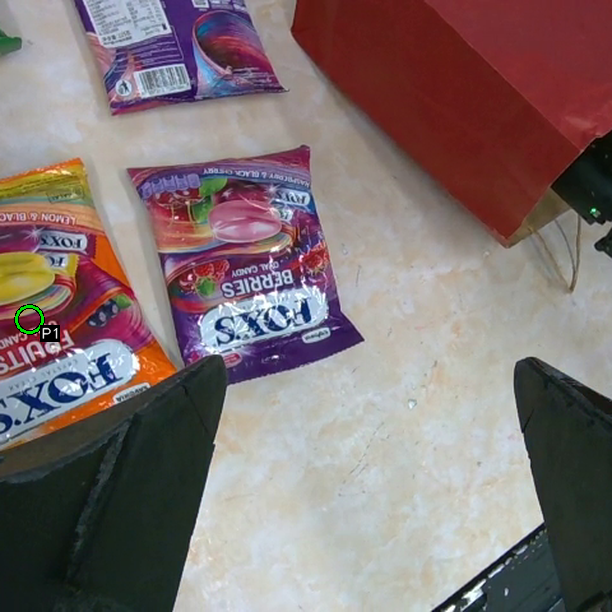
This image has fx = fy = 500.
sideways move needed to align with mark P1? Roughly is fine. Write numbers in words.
left: eight inches
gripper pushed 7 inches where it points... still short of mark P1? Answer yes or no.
no
